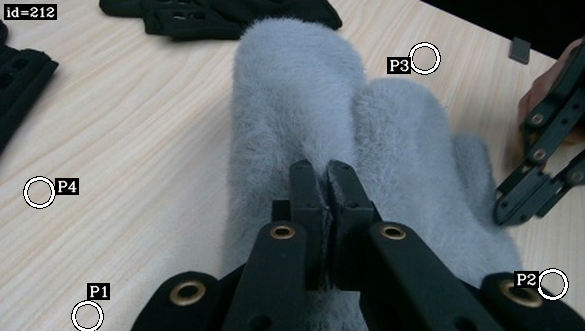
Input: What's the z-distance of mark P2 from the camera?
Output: 0.204 m.
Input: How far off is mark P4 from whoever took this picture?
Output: 0.185 m.
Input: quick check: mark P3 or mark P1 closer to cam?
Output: Mark P1.
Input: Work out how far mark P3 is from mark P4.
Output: 0.352 m.
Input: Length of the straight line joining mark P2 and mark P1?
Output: 0.290 m.
